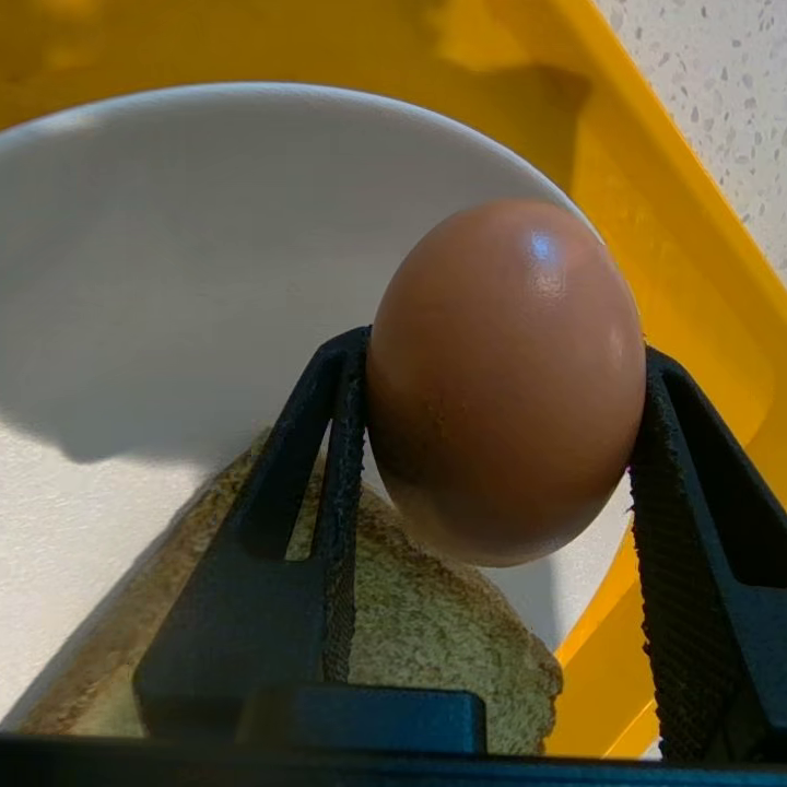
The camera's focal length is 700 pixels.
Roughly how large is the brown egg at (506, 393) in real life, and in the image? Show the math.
Physical size ≈ 5.6 cm
Endpoints: (506, 201), (506, 564)
Size in the image = 564 − 201 = 363 px
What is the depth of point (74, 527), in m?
0.127
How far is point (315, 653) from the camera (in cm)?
7.2
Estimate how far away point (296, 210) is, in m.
0.116
